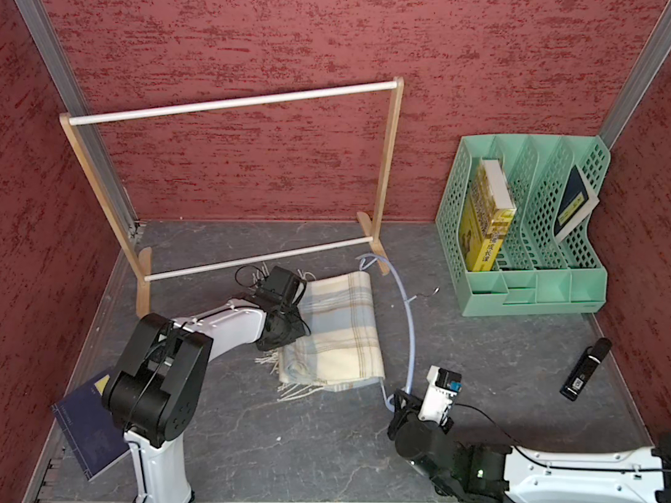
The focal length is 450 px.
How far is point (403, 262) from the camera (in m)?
1.15
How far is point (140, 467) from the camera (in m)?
0.57
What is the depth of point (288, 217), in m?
1.27
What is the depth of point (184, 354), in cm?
51.6
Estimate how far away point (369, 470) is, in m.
0.83
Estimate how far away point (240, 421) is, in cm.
88.7
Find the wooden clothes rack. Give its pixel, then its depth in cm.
(146, 278), 108.7 cm
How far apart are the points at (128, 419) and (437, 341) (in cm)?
69.1
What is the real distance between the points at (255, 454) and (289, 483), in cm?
8.5
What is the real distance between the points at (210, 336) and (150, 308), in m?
0.56
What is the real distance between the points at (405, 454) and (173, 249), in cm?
81.9
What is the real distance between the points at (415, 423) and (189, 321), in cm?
34.9
